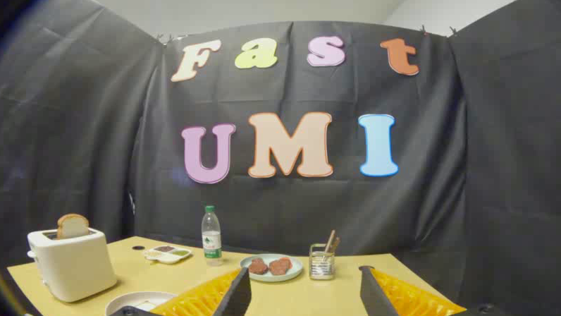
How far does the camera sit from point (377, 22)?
4.640ft

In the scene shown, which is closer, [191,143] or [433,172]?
[433,172]

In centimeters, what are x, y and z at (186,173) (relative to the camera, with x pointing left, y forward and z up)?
(49.9, 115.0, -7.9)

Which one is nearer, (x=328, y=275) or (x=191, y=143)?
(x=328, y=275)

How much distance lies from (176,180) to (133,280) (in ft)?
2.342

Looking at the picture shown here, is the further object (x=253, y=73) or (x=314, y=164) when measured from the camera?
(x=253, y=73)

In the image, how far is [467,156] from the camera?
849 mm

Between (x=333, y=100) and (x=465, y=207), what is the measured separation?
2.899 ft

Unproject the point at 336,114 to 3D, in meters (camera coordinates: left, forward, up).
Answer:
(-0.261, 1.067, 0.242)

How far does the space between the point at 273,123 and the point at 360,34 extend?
82.1 cm

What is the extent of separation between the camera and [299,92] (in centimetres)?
112.3

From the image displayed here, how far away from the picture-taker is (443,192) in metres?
0.844

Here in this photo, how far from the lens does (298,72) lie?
114.8 cm

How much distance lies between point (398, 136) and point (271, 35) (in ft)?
3.262

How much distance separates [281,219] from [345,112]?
654mm

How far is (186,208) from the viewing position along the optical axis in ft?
3.663

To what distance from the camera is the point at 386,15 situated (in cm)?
145.9

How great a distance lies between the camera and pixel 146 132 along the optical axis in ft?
3.952

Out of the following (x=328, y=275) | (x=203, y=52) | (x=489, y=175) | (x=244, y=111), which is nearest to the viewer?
(x=328, y=275)

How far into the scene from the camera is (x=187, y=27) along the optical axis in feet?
5.240

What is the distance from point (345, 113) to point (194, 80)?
89.7 centimetres

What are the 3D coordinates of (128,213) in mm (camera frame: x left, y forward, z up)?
(898, 1096, -327)

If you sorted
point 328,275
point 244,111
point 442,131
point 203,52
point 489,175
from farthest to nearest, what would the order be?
point 203,52
point 244,111
point 442,131
point 489,175
point 328,275
